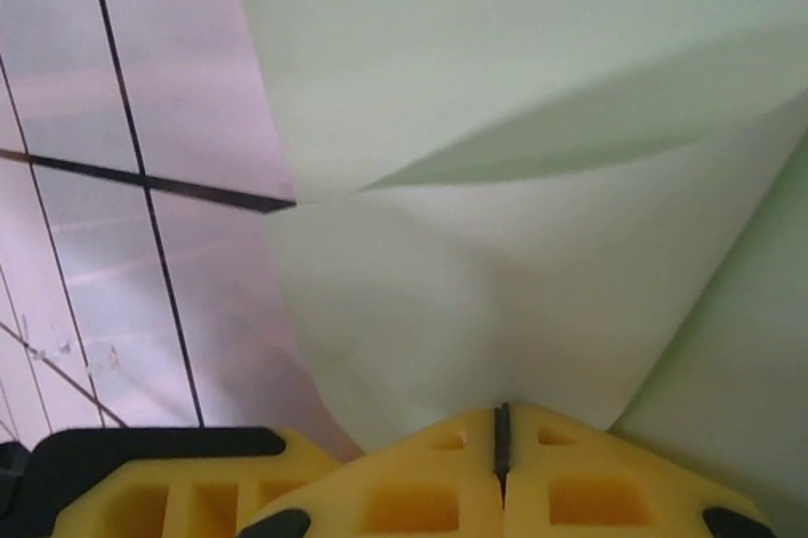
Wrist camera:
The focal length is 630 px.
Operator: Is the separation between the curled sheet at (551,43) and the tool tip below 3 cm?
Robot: No
